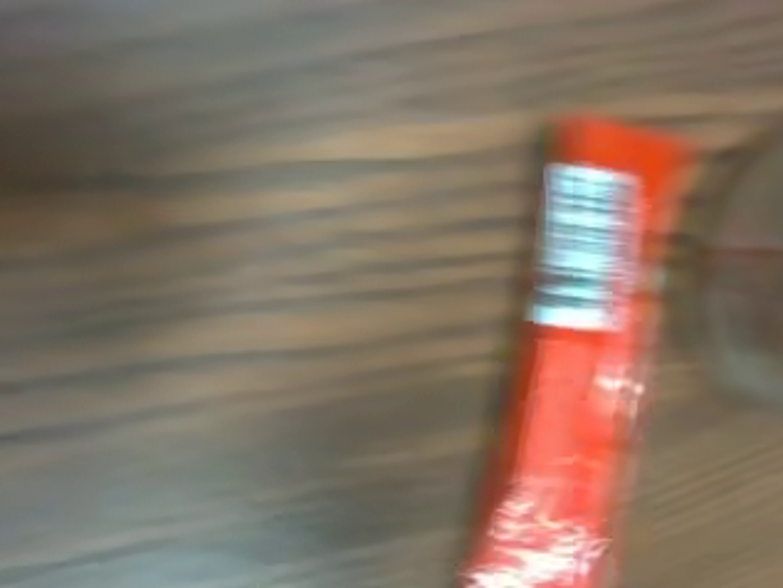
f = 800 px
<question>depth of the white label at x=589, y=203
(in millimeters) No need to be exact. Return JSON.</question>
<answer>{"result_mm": 171}</answer>
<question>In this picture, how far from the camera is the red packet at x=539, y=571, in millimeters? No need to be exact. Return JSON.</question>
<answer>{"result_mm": 191}</answer>
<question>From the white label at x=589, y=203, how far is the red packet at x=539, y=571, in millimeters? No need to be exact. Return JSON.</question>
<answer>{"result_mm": 85}</answer>
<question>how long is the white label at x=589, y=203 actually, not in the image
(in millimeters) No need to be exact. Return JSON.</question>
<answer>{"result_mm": 33}</answer>
